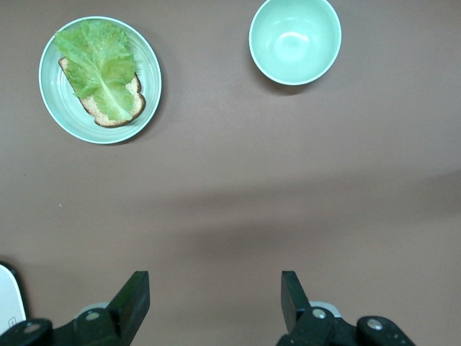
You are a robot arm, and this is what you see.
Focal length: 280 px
Right now, the green plate at (65, 107) is 44 centimeters from the gripper tips.
For the arm to point straight at the pale green bowl at (295, 34), its up/down shift in the gripper's own frame is 26 centimeters up.
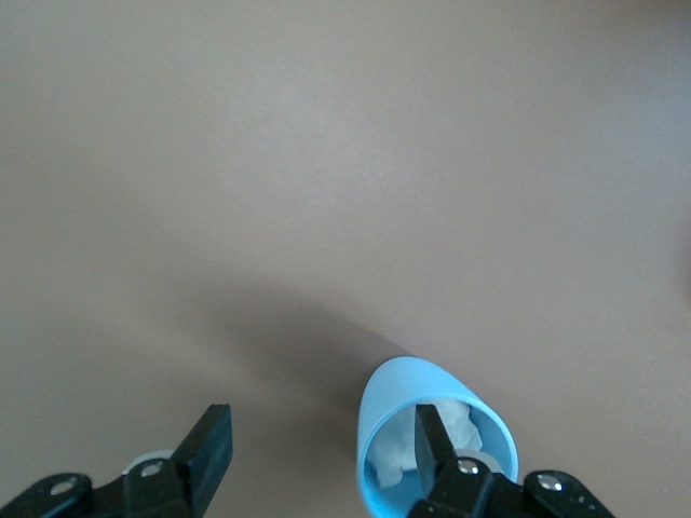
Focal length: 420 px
Right now, the light-blue cup is 9 centimeters from the gripper tips.
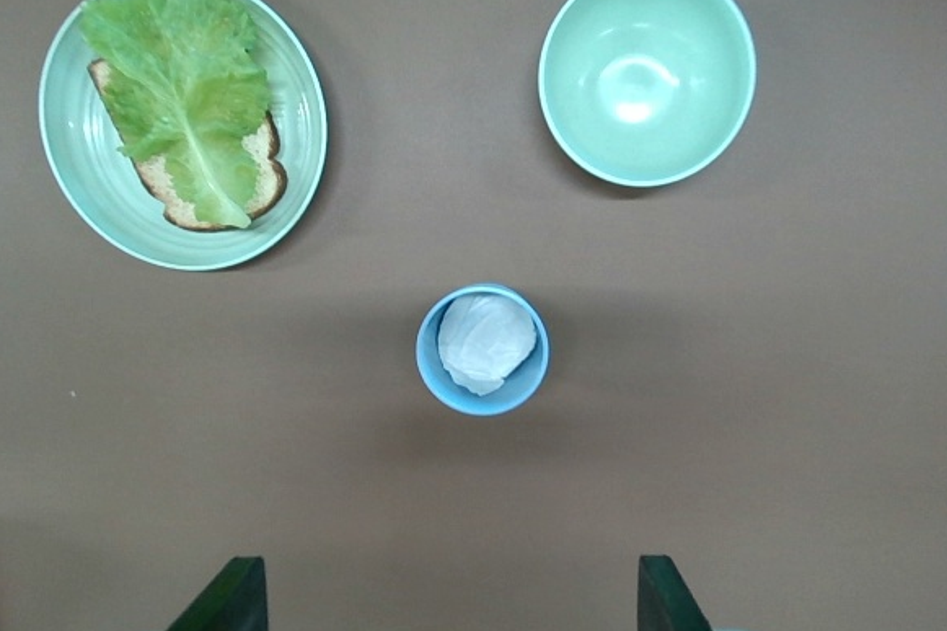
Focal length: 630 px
Right now, the light-blue cup at (524, 382) is 25 centimeters from the gripper tips.
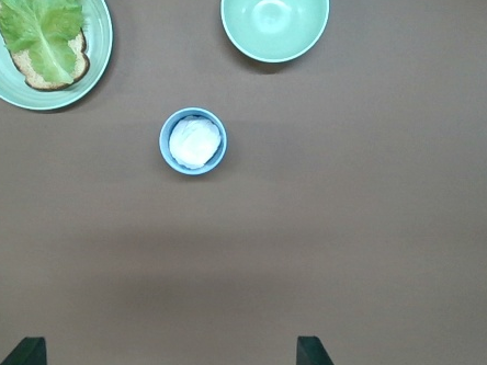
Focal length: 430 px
Right now, the light-blue cup at (188, 112) is 39 centimeters from the gripper tips.
